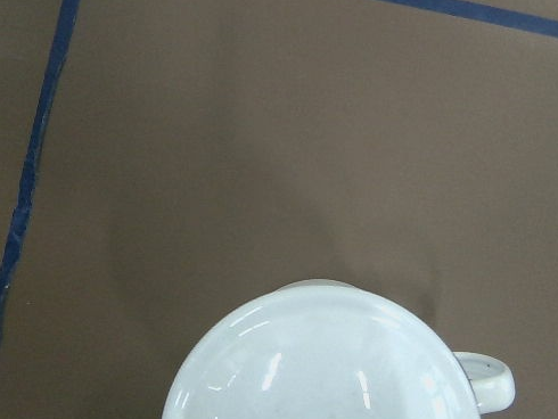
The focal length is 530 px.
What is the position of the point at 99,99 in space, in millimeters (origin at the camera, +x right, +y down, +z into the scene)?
(-102, -63, 302)

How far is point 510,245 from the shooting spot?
298 millimetres

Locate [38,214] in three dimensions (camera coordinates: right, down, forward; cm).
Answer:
(-13.6, 0.3, 30.2)

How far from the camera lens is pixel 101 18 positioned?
30.1 centimetres

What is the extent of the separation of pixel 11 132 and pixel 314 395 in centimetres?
23.2

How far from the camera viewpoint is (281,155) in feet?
0.986

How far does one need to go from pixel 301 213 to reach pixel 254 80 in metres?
0.080

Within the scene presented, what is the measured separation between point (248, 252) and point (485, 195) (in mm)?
138

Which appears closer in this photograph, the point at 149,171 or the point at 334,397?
the point at 334,397

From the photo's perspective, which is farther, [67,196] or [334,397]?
[67,196]

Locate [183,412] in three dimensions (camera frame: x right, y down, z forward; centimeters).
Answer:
(-3.1, 6.7, 17.8)

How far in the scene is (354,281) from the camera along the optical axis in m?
0.299

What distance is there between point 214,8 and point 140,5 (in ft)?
0.139

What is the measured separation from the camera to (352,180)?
0.300 meters

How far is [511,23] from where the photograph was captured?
0.298m

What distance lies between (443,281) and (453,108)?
0.099 metres

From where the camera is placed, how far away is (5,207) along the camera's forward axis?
30.2 cm

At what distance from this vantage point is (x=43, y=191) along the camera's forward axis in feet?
0.992

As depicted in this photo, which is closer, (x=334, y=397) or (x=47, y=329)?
(x=334, y=397)

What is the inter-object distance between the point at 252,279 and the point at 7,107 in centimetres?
17.0

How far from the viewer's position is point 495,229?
29.8cm
